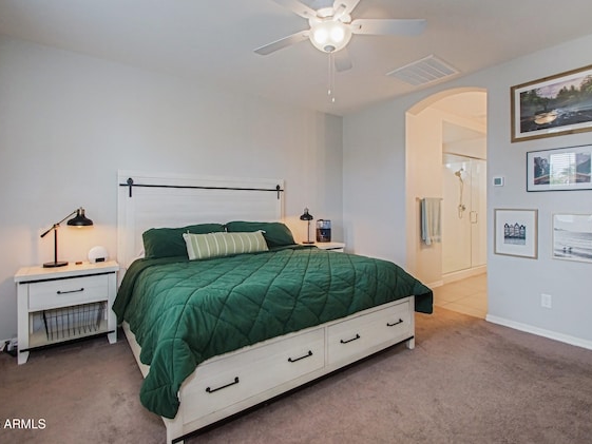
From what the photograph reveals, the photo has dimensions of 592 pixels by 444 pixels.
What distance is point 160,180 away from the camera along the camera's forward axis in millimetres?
3447

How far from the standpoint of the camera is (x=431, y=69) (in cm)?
316

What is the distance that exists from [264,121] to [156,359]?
3288 mm

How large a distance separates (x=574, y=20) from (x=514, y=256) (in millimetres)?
2017

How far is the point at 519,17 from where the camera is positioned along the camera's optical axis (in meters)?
2.31

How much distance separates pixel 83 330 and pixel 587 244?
4435 millimetres

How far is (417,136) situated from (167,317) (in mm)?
3842

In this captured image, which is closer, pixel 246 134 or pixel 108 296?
pixel 108 296

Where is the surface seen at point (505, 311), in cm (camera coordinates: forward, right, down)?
(311, 212, 90)

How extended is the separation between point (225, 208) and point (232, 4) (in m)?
2.14

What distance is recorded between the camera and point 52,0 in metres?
2.25

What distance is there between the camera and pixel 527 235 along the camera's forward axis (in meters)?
2.94

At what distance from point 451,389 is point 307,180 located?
3.17 m

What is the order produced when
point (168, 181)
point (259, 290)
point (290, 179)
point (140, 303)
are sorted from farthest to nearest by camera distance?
point (290, 179) → point (168, 181) → point (140, 303) → point (259, 290)

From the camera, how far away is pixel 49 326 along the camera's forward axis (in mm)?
2915

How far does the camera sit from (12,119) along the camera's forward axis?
2.79 m

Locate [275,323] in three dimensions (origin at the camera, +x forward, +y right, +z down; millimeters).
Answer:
(1846, -114, 587)

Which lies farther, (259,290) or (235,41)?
(235,41)

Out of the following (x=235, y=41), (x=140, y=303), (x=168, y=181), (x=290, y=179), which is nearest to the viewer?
(x=140, y=303)

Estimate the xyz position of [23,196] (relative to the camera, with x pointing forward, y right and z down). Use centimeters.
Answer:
(284, -234, -22)

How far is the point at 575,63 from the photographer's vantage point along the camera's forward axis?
263 centimetres

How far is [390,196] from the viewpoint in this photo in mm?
4245
